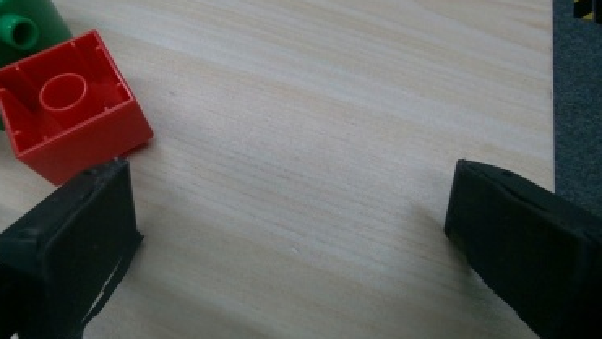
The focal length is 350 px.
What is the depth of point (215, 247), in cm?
9.8
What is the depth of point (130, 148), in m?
0.106
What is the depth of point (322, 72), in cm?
12.7
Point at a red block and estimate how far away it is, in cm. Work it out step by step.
Position in the image: (70, 111)
Opposite edges: (8, 136), (125, 83)
Size in the image = sqrt((125 - 8)^2 + (136 - 83)^2) = 128 px
Real size ≈ 3.1 cm
Distance from the camera = focal length * real size / size in the image = 350 * 3.1 / 128 = 8.5 cm
